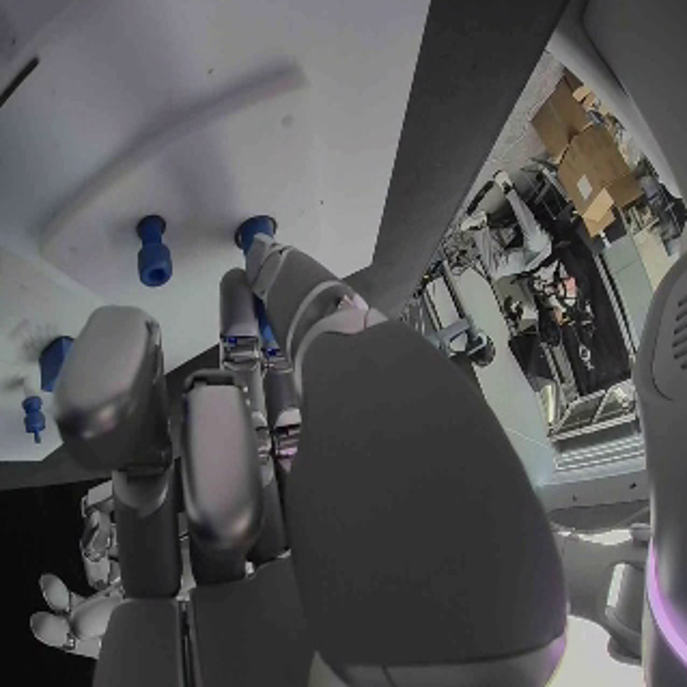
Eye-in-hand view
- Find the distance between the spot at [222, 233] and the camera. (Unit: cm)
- Looks like 12.8 cm.
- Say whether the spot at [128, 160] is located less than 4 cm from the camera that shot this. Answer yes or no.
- no
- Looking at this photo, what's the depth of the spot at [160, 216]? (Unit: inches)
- The camera is 3.8 in from the spot at [160, 216].
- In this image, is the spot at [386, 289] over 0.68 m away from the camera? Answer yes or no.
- no
